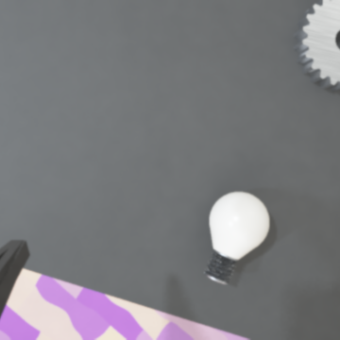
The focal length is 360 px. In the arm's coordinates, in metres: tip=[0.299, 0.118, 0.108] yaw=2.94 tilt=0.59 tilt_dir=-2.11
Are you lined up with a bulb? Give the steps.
Bulb: pixel (234, 231)
Spot straight below the gripper: (145, 210)
Gap right in the picture ≈ 0.041 m
Gap up in the picture ≈ -0.007 m
Picture right, in the arm's axes = (cos(yaw), sin(yaw)) = (cos(2.94), sin(2.94)) = (-0.980, 0.200)
Picture up, in the arm's axes = (-sin(yaw), cos(yaw)) = (-0.200, -0.980)
Move = gap right · picture right + gap up · picture up = 0.041 · (-0.980, 0.200) + (-0.007) · (-0.200, -0.980) = (-0.039, 0.015) m
Target = tip + move = (0.299, 0.118) + (-0.039, 0.015) = (0.260, 0.133) m
Length of the move = √((-0.039)² + 0.015²) = 0.042 m
Lined up (within 0.02 m)? 0.042 ≥ 0.02, so no
